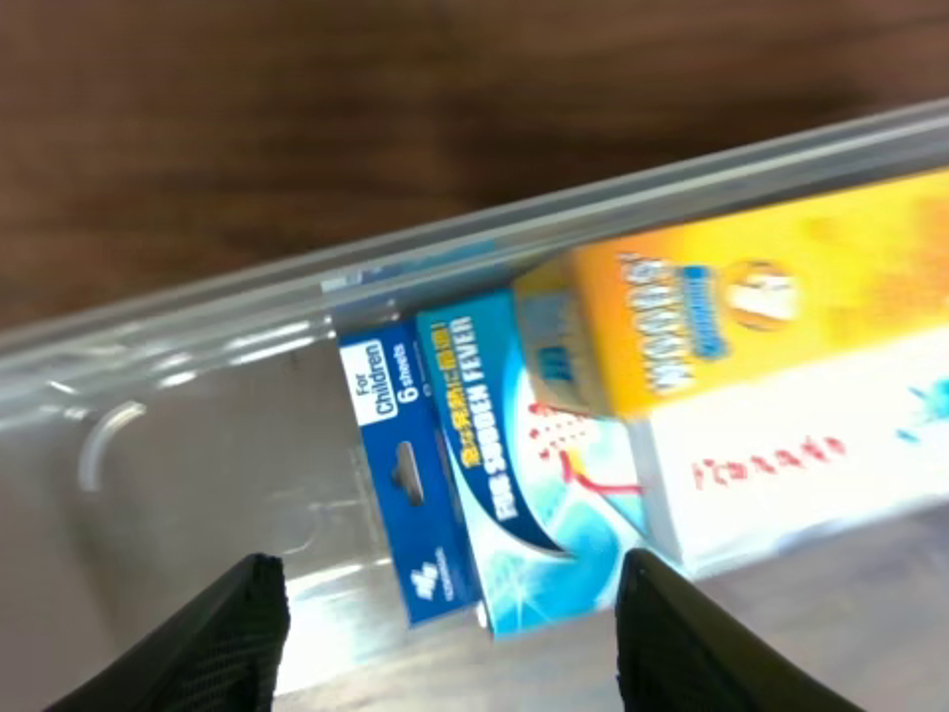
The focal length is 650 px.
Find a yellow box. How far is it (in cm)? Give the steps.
Location: (679, 309)
Edges: (784, 205), (817, 359)
Size in pixels = sqrt((817 - 784)^2 + (359 - 205)^2) = 157 px
Physical size ≈ 3.6 cm
Depth = focal length * physical size / size in pixels = 650 * 3.6 / 157 = 14.9 cm
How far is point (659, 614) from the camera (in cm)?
7.7
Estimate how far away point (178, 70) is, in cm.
20.9
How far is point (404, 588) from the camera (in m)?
0.212
